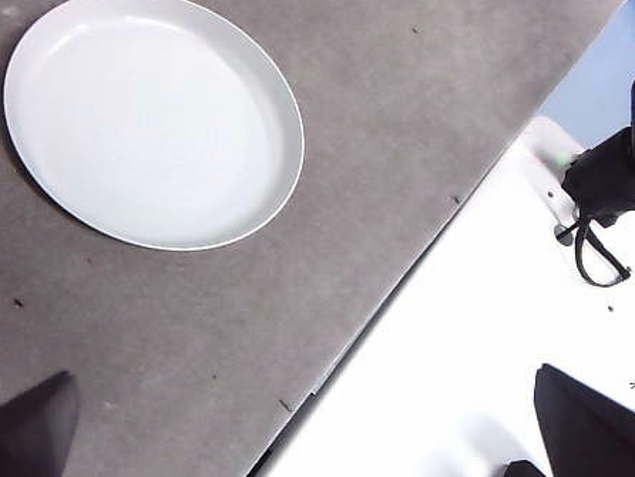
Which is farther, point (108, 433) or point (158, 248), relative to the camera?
point (158, 248)

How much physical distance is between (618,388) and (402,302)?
19.7 centimetres

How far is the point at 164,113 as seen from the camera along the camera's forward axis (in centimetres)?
42.0

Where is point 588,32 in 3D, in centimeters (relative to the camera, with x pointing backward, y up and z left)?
(-68.4, 21.7, -28.5)

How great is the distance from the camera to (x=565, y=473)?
109mm

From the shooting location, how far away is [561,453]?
0.362ft

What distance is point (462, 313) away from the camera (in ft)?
1.556

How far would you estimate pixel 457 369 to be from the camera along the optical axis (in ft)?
1.490

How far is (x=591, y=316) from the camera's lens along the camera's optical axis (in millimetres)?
528

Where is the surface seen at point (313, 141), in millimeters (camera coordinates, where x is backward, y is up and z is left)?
(-470, 71, 3)

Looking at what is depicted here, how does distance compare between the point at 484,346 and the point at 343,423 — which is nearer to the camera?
the point at 343,423

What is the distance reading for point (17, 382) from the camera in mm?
327

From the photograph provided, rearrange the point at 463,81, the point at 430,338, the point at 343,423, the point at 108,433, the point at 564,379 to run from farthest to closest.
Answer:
the point at 463,81 → the point at 430,338 → the point at 343,423 → the point at 108,433 → the point at 564,379

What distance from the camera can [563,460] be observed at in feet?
0.361

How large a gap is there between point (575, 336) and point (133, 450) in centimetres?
34.7

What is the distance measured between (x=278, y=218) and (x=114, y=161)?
0.110 meters

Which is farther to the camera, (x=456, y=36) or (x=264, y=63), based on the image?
(x=456, y=36)

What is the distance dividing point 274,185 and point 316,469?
0.180 m

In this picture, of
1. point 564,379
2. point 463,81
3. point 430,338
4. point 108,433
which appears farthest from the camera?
point 463,81

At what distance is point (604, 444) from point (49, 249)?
0.325 metres

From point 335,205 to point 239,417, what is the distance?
0.163 metres

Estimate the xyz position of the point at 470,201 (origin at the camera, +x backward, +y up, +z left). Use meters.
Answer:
(-0.525, 0.030, -0.124)

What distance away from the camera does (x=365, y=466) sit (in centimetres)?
39.7
